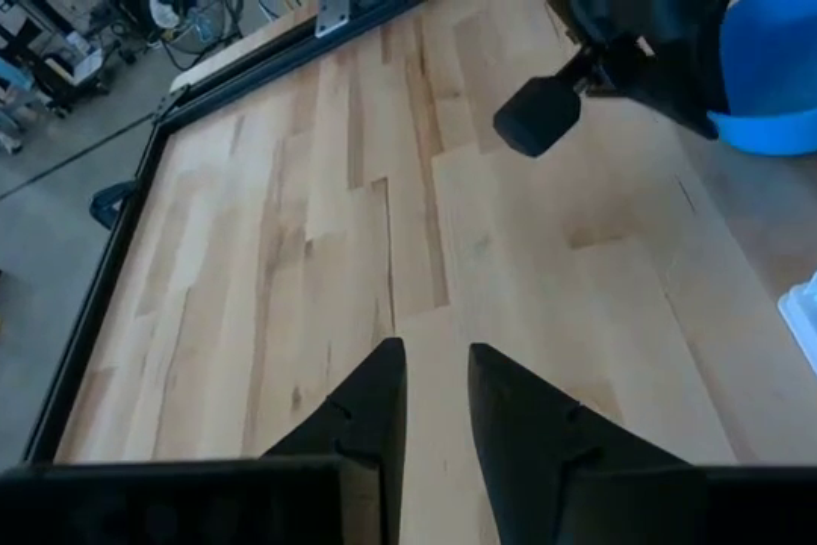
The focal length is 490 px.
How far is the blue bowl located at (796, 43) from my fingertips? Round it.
35 cm

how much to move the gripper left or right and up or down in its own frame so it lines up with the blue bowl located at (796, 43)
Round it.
24 cm to the right, then 9 cm up

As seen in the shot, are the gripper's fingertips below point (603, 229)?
yes

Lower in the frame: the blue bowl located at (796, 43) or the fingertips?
the fingertips

